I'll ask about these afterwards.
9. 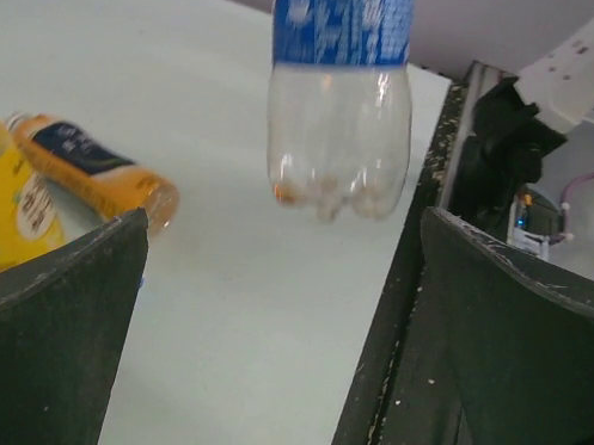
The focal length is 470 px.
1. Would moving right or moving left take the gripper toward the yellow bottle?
left
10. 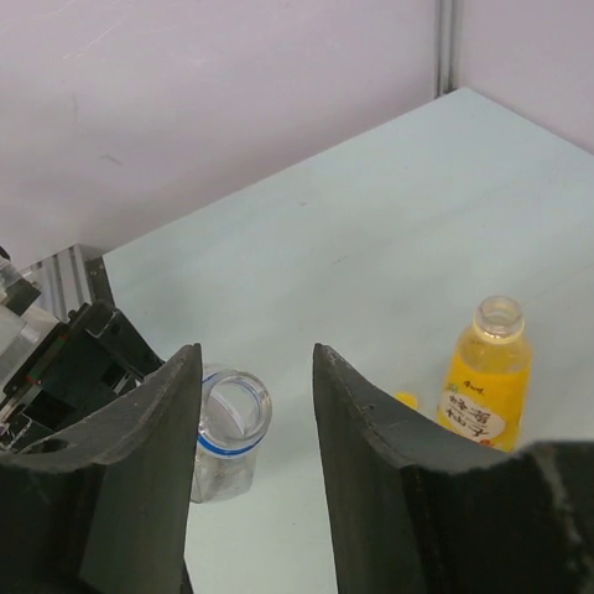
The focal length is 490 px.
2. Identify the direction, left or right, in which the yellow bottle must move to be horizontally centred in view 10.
left
